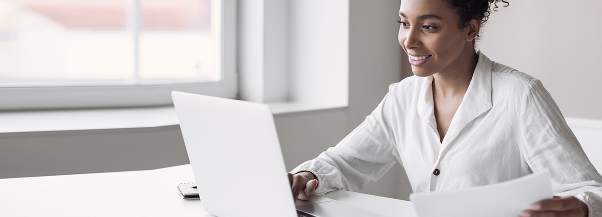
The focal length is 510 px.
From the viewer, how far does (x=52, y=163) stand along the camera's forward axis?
156 cm

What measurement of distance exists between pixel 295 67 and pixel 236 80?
0.93ft

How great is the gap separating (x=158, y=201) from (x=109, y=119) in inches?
32.3

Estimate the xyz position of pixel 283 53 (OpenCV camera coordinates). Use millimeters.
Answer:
(-83, -254, 2361)

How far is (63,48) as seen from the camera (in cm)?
197

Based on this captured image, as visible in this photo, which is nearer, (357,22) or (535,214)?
(535,214)

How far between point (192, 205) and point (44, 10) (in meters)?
1.29

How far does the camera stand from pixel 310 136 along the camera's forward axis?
2.09 m

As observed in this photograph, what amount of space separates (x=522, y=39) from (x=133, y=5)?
156 cm

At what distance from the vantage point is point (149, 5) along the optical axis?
6.91ft

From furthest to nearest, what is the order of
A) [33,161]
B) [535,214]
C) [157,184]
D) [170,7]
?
[170,7]
[33,161]
[157,184]
[535,214]

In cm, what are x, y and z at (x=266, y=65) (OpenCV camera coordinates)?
(-15, -19, 229)

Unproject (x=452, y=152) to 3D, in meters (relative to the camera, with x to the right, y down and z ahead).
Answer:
(0.35, 0.10, 1.16)

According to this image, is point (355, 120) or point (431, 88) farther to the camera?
point (355, 120)

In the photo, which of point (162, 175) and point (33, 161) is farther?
point (33, 161)

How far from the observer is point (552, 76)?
1959 millimetres

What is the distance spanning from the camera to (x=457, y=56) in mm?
1184

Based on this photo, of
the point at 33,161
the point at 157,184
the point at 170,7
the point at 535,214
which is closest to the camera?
the point at 535,214

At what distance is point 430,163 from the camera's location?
47.9 inches

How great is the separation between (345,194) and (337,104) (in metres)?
1.16

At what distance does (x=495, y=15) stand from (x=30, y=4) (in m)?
1.83

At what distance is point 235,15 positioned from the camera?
7.61 ft

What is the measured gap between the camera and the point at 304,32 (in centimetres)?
233
